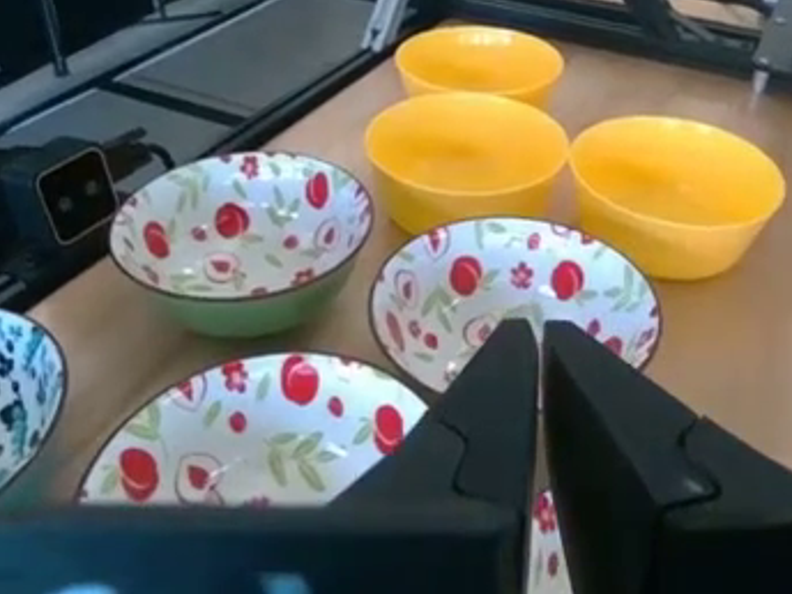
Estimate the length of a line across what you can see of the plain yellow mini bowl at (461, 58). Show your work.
Physical span ≈ 13.3 cm
Opposite edges: (396, 56), (561, 71)
Span in pixels = √((561 − 396)² + (71 − 56)²) = 166 px
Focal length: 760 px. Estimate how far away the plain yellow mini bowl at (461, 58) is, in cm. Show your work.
Depth = focal length × physical span / span in pixels = 760 × 13.3 / 166 = 60.9 cm
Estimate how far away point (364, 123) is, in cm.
60.4
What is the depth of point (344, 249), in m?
0.421
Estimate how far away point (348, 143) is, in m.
0.576
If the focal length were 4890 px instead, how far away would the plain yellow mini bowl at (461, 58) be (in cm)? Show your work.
Depth = focal length × physical span / span in pixels = 4890 × 13.3 / 166 = 391.8 cm
